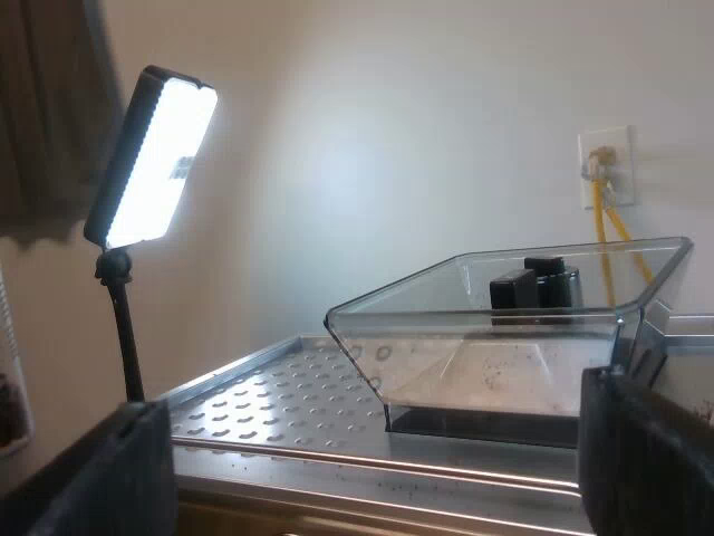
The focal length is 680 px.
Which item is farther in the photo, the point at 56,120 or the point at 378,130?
the point at 56,120

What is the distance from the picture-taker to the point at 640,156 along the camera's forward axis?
1009 mm

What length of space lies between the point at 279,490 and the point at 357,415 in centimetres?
7.9

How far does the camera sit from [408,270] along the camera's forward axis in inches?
47.93

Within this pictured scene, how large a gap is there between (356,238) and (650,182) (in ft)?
1.666

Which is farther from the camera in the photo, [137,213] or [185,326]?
[185,326]

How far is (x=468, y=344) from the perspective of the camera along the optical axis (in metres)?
0.273

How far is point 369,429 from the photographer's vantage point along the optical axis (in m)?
0.321

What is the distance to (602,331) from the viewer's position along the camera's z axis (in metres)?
0.243

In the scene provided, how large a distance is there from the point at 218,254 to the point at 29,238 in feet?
1.996

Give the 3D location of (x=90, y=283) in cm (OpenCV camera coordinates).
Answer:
(-66.5, 0.6, 165.2)

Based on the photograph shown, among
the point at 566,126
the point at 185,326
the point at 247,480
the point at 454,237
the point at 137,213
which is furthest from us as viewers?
the point at 185,326

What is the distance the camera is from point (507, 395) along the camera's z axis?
0.275 metres

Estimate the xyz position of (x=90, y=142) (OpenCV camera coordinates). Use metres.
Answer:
(-0.637, -0.318, 1.585)

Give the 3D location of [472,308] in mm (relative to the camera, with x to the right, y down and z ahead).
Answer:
(61, 16, 395)

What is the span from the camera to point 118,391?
1681 millimetres

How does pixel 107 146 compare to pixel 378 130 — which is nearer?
pixel 378 130

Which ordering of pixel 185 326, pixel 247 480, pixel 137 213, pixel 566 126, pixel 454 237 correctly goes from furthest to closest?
1. pixel 185 326
2. pixel 454 237
3. pixel 566 126
4. pixel 137 213
5. pixel 247 480

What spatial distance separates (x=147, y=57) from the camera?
146.1 cm

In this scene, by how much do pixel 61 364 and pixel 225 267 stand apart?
63.6 cm

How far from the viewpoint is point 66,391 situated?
1.772 metres

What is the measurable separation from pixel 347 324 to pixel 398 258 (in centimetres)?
94.3

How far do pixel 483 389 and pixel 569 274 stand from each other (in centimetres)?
9.8
